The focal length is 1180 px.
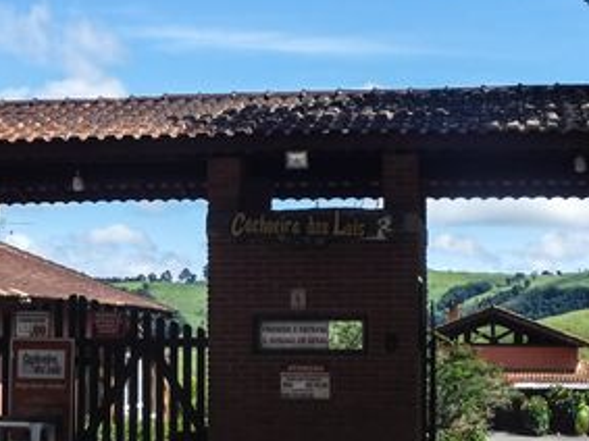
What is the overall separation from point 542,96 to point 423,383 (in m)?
3.42

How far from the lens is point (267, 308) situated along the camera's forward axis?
1201 cm

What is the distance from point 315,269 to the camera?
12.0 m

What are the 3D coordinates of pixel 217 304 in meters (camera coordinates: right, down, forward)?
(-0.79, 0.86, 12.10)

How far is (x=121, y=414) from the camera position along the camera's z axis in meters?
12.6

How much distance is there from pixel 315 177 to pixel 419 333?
2.69 metres

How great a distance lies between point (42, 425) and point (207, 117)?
3740mm

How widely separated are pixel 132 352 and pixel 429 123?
393 cm

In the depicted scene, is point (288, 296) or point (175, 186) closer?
point (288, 296)

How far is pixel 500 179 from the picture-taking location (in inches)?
542

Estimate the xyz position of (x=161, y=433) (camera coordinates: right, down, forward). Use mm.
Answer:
(-1432, 2295, 12616)

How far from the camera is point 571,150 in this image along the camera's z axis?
464 inches

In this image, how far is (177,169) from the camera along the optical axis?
45.2 feet

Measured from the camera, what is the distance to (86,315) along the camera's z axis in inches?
569

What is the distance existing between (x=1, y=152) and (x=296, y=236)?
3.22 metres

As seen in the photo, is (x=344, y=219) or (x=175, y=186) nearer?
(x=344, y=219)

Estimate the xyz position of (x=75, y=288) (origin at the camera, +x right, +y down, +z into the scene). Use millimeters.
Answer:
(-5965, 1844, 31992)

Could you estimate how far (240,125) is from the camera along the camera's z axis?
1217cm

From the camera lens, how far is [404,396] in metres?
11.8

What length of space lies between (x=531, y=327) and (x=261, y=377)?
170 ft
